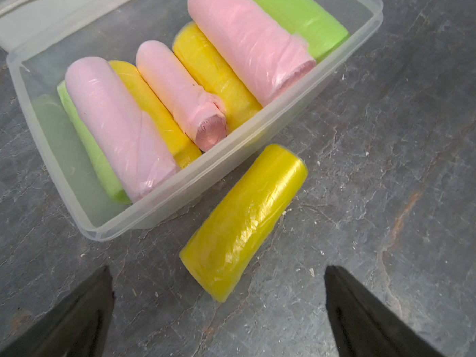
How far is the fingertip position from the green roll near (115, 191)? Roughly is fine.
0.14 m.
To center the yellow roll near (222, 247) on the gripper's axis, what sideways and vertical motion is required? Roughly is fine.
0.01 m to the right, then 0.06 m down.
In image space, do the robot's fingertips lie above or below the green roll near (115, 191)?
Below.
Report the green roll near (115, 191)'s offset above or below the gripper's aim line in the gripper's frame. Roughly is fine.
0.03 m down.
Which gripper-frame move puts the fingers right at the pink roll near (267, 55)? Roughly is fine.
0.04 m to the right, then 0.07 m up, then 0.14 m forward.
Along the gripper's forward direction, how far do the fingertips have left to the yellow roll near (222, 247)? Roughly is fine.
0.07 m.
